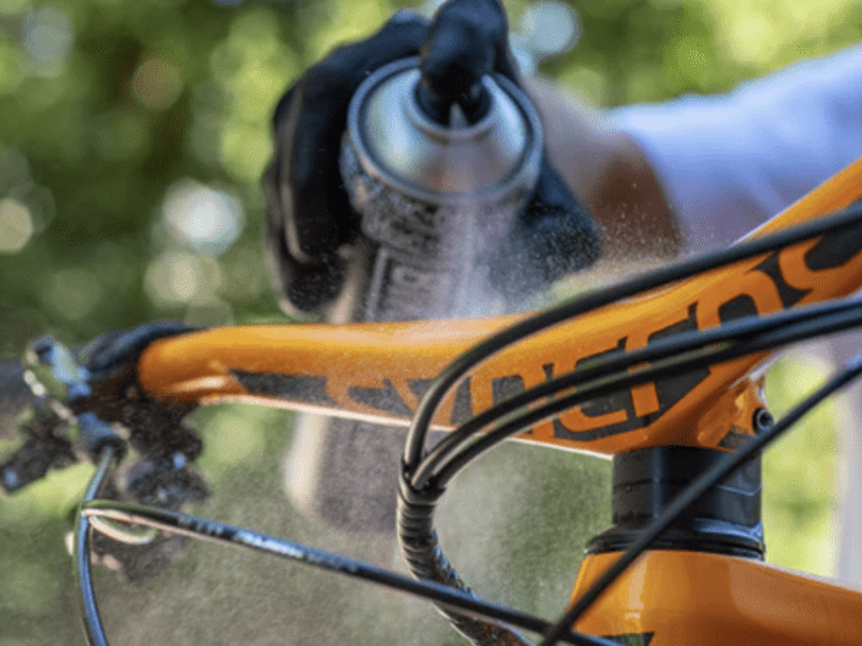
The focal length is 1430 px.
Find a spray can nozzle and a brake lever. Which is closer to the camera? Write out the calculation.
Spray can nozzle: pixel (453, 100), depth ≈ 51.5 cm
Brake lever: pixel (73, 424), depth ≈ 57.0 cm
Depths: 51.5 < 57.0
Closer to the camera: spray can nozzle
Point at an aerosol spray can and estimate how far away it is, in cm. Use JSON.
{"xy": [414, 253], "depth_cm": 52.4}
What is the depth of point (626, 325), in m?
0.48
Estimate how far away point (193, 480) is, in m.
0.57
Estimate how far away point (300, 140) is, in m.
0.56
